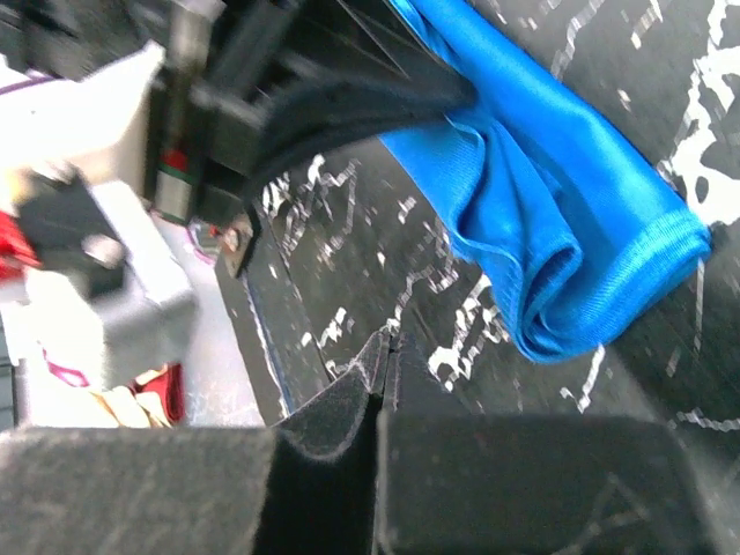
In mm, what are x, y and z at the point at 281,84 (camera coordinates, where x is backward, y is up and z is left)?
(-154, 58, 26)

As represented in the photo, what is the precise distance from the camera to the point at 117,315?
0.10 metres

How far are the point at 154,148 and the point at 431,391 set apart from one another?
105 millimetres

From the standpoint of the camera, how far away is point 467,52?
20.7cm

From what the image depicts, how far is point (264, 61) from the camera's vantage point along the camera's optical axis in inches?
5.57

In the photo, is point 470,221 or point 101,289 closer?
point 101,289

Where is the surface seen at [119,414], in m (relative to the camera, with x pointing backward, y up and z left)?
(-0.674, -0.177, 0.321)

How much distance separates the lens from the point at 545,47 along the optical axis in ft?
0.63

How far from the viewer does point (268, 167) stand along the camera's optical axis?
165mm

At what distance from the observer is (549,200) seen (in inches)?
5.94

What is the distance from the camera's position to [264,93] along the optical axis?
14.0 cm

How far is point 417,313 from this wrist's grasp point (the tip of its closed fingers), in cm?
11.4

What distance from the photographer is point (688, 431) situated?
0.15 meters

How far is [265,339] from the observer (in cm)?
42.8

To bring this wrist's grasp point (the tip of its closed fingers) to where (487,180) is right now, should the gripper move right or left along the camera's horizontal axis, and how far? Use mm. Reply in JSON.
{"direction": "right", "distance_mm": 36}

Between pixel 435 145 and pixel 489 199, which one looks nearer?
pixel 489 199

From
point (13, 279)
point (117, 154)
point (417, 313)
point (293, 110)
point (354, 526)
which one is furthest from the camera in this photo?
point (417, 313)

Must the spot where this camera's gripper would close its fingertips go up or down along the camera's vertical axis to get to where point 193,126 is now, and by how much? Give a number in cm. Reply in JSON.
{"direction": "up", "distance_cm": 5.9}

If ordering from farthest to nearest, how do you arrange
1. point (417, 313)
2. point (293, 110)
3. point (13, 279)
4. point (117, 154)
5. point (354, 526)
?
point (417, 313) → point (293, 110) → point (117, 154) → point (13, 279) → point (354, 526)

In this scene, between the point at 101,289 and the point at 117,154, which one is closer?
the point at 101,289

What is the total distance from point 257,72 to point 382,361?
0.08 metres

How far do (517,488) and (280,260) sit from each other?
0.39 meters

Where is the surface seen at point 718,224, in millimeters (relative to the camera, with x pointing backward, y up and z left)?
(-141, 16, -105)

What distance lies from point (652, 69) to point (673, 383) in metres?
0.10

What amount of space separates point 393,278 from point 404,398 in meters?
0.19

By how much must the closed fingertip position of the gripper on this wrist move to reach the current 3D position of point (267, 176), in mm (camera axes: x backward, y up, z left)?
(-19, 52, 40)

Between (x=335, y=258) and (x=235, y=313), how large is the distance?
0.19m
